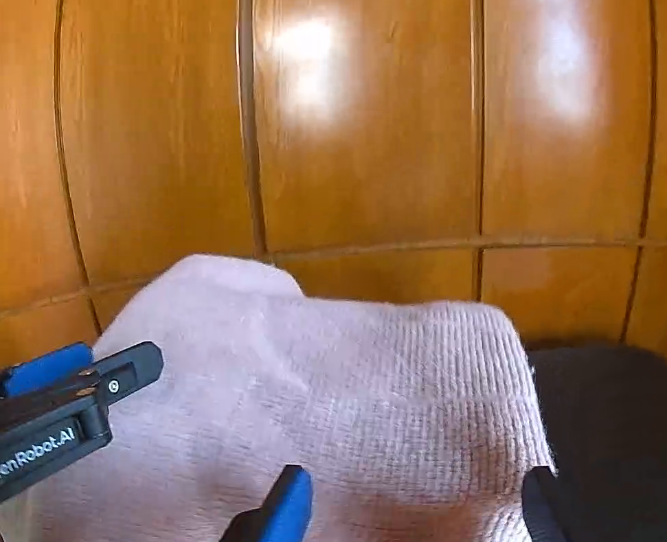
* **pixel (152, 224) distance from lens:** 24.6 inches
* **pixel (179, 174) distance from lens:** 23.8 inches
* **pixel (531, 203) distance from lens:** 24.7 inches
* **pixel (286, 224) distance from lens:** 25.0 inches
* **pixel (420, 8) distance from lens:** 21.1 inches
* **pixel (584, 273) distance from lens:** 26.4 inches
